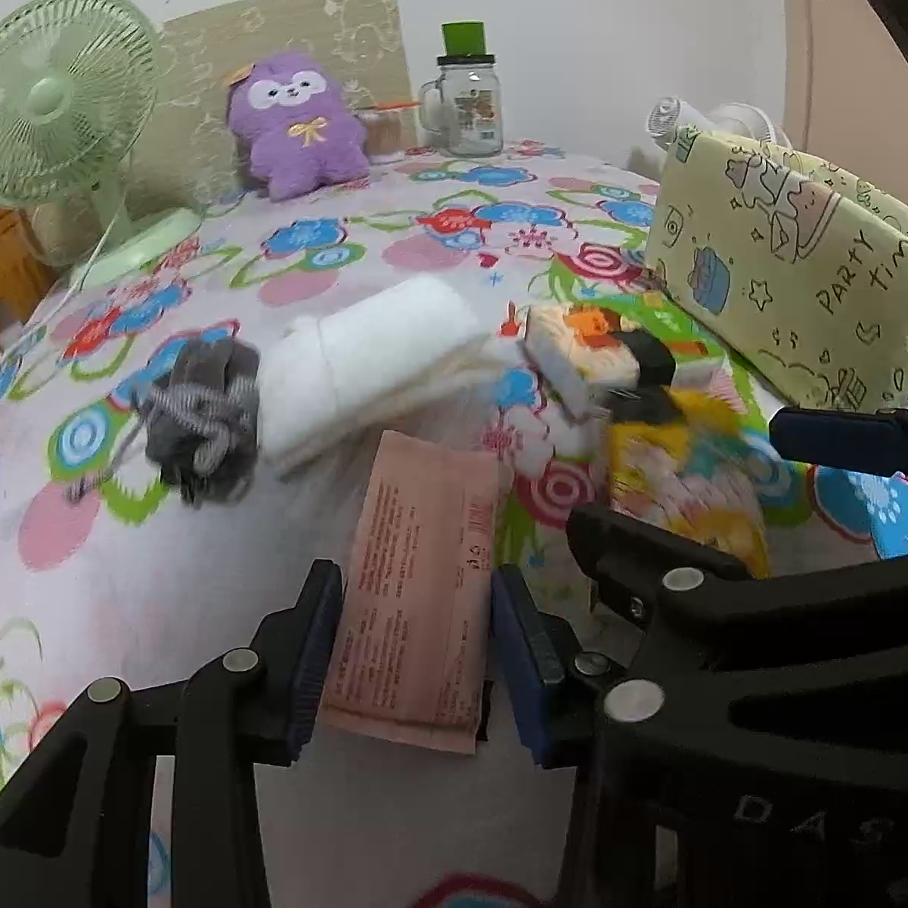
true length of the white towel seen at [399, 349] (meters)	0.082
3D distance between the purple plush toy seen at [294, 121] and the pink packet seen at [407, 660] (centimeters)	53.0
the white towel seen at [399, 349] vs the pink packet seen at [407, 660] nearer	pink packet
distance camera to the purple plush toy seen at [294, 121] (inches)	16.0
